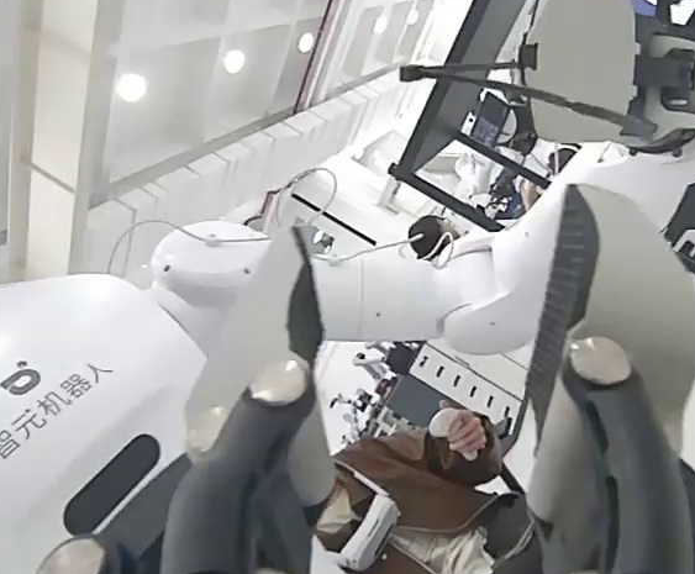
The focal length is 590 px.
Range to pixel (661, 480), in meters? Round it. Approximately 0.07 meters.
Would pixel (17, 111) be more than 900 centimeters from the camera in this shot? no
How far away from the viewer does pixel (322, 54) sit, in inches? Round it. Its depth is about 198 inches.
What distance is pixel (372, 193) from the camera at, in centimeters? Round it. Looks like 508 centimeters.
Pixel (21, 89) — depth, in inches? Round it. Roughly 134 inches.
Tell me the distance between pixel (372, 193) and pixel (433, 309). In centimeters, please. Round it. That's roughly 458 centimeters.
